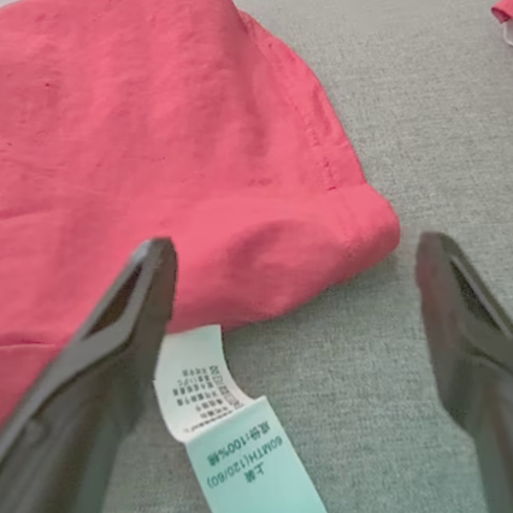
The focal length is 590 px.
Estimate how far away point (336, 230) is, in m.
0.182
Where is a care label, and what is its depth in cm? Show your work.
Pixel: (224, 425)
Edges: (190, 462), (278, 419)
Size in the image = √((278 − 190)² + (462 − 419)²) = 98 px
Physical size ≈ 2.5 cm
Distance = focal length × physical size ÷ size in the image = 590 × 2.5 ÷ 98 = 15.1 cm
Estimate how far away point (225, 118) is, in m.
0.256
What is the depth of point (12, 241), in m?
0.184
